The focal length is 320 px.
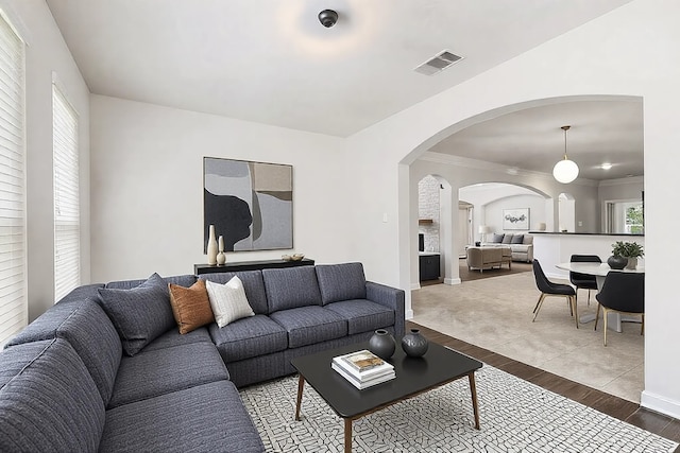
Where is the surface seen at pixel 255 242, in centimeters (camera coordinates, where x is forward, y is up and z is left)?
(461, -23, 121)

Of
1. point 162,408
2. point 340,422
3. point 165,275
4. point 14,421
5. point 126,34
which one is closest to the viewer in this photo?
point 14,421

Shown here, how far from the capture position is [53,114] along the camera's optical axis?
2.41 m

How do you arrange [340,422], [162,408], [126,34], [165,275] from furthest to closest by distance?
[165,275] → [126,34] → [340,422] → [162,408]

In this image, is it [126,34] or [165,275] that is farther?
[165,275]

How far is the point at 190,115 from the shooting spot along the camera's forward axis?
419cm

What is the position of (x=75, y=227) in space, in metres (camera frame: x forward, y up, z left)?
(3.11, -0.01, 2.55)

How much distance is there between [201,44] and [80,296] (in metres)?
2.14

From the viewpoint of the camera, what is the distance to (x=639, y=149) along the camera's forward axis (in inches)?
249

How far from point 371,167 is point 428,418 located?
3.50 m

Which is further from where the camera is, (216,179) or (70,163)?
(216,179)

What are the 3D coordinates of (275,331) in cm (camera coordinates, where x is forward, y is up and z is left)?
(249, -81, 50)

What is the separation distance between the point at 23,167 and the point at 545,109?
5191 millimetres

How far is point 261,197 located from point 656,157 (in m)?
4.09

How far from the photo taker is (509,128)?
498 centimetres

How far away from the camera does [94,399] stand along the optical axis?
1.24 m

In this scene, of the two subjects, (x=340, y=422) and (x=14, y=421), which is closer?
(x=14, y=421)

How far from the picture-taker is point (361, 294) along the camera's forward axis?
3445 millimetres

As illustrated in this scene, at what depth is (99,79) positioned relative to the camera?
330cm

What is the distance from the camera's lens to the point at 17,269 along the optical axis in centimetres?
178

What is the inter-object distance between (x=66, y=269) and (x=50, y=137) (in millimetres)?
1253

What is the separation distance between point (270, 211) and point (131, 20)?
107 inches

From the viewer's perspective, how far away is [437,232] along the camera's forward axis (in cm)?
758
